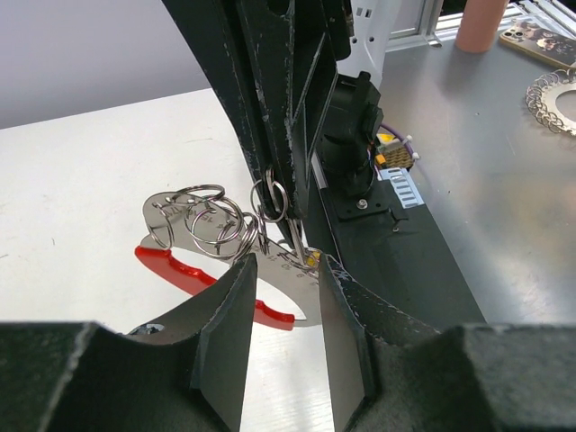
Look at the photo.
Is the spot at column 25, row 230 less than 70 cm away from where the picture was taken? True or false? True.
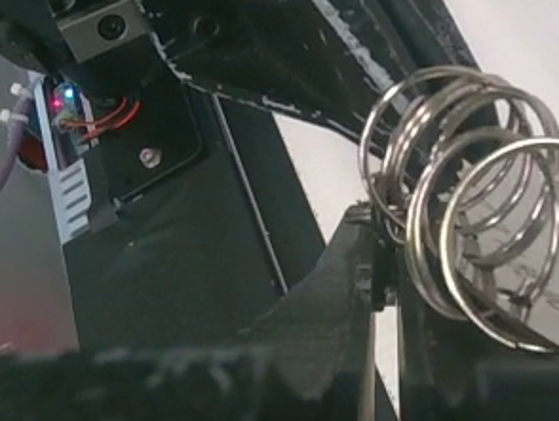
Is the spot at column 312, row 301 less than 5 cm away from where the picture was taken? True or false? False.
